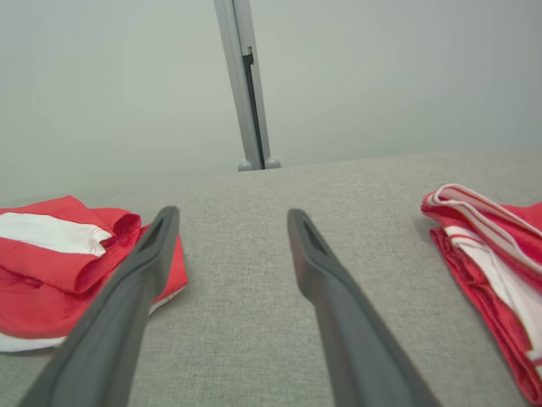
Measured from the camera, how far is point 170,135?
0.68 meters

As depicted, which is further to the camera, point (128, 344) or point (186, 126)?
point (186, 126)

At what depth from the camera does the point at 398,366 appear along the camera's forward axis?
0.190 feet

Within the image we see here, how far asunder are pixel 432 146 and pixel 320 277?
26.99 inches

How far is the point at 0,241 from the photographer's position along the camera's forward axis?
0.23m

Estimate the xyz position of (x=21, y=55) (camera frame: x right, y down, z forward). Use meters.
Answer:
(-0.611, -0.364, 0.587)

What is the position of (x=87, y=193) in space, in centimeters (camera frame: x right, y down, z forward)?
(-31.1, -1.8, 43.5)

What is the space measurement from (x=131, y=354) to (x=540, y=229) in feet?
0.91

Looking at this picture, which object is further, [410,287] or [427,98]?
[427,98]

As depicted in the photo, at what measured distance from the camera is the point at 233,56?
1.887 feet

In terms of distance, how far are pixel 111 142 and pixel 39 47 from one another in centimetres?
26.8

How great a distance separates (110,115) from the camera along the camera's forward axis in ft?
2.17

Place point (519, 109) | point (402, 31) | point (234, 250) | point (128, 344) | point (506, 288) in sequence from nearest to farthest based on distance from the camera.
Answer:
1. point (128, 344)
2. point (506, 288)
3. point (234, 250)
4. point (402, 31)
5. point (519, 109)

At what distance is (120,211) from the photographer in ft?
0.94

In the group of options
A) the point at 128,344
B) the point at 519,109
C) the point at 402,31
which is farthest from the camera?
the point at 519,109

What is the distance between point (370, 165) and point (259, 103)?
0.34m

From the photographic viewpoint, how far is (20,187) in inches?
32.36

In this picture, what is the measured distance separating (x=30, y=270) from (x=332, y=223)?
27.7 cm

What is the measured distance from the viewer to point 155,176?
74.6 cm

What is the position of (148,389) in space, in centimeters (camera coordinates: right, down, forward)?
(-7.8, 11.9, 16.8)

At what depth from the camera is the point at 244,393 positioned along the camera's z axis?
164mm

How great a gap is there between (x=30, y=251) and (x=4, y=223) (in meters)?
0.08

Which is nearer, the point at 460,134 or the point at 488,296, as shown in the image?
the point at 488,296
